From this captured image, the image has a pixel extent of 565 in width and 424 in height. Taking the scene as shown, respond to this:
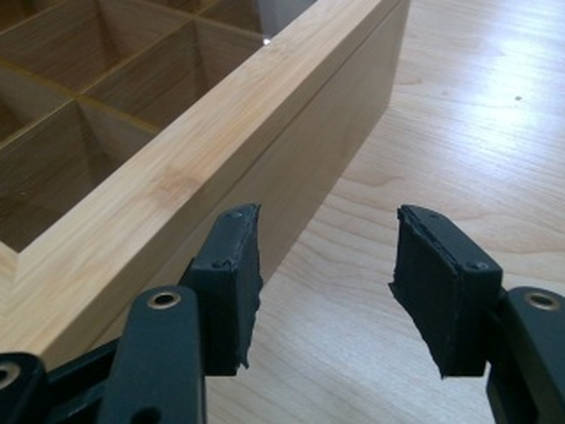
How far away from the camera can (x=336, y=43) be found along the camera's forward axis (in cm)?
14.5

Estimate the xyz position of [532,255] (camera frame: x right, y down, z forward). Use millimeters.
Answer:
(120, 21, 179)

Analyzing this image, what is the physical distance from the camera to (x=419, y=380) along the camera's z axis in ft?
0.486

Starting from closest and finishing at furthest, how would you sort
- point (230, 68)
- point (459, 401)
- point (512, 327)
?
1. point (512, 327)
2. point (459, 401)
3. point (230, 68)

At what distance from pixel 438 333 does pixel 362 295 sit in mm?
97

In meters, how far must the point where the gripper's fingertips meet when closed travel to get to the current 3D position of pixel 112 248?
0.057

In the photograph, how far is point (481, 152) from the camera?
221 millimetres

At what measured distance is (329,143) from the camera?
18.1 cm

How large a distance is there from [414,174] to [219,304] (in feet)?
0.556

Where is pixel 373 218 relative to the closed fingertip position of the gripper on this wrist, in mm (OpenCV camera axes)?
(34, -3, 85)

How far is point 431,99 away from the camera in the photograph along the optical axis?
253mm

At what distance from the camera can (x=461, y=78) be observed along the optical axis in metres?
0.267

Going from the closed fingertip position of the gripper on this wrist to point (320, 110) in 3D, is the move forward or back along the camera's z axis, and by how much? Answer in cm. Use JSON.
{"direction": "forward", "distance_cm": 4.8}

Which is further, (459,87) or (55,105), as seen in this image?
(459,87)

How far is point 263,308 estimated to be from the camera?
0.171m

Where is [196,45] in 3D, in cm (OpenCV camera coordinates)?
(-4.1, -8.1, 18.7)

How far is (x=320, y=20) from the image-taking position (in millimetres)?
161

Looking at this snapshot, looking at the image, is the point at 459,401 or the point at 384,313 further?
the point at 384,313

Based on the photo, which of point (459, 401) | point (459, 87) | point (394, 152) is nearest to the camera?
point (459, 401)

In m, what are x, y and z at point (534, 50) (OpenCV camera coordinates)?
(0.193, -0.124, 0.285)

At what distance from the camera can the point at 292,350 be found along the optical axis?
0.521 feet

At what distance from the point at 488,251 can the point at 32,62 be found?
243mm

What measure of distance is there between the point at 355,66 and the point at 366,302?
10.7 centimetres

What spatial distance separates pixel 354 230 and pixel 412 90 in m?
0.126

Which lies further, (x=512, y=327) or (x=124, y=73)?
(x=124, y=73)

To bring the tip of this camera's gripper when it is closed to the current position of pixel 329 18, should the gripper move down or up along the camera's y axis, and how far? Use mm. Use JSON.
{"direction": "up", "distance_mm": 89}
